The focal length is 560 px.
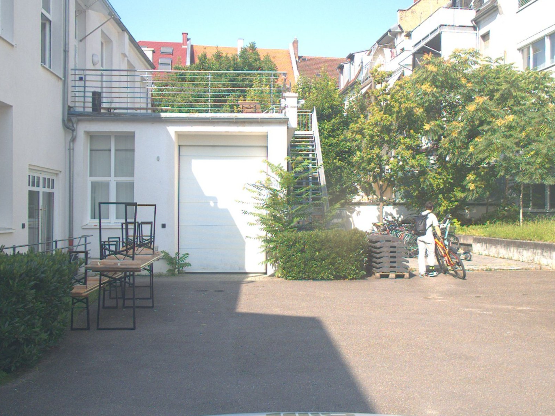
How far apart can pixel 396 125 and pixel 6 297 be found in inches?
806

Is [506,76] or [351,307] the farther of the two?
[506,76]

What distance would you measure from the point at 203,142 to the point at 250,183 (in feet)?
5.43

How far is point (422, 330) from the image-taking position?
24.2ft

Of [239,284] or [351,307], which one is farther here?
[239,284]

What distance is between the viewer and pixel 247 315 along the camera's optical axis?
8233mm

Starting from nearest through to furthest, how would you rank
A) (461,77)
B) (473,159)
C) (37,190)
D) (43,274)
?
(43,274) → (37,190) → (473,159) → (461,77)

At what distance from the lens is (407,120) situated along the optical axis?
2124cm

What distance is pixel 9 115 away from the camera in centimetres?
1137

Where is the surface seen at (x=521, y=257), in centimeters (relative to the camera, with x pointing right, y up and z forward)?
(721, -139, 1649)

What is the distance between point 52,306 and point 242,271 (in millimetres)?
9992

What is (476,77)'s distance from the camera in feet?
73.9

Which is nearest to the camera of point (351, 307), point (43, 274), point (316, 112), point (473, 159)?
point (43, 274)

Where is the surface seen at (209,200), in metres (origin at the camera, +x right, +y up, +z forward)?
(-1.88, 0.19, 15.45)

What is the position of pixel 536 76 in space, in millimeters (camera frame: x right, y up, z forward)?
(9611, 4669, 20725)

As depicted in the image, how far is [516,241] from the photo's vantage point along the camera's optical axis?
16.8 m

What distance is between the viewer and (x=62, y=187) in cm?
1430

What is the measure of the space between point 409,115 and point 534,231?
6747mm

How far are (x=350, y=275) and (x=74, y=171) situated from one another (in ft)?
24.7

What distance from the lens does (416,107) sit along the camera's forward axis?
21640mm

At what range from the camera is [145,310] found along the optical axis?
8591mm

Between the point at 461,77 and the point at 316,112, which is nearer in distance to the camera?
the point at 461,77

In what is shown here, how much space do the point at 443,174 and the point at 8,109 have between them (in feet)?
50.5
